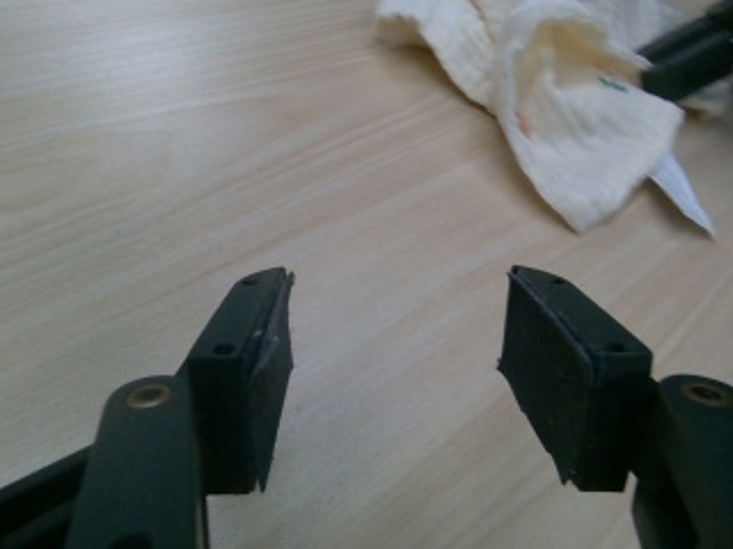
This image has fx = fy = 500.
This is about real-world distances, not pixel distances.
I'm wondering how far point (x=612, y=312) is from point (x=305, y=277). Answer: about 12 centimeters
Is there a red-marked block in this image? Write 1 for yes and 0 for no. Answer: 0
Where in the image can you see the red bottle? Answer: red bottle not visible
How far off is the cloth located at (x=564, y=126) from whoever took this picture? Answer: about 24 centimeters
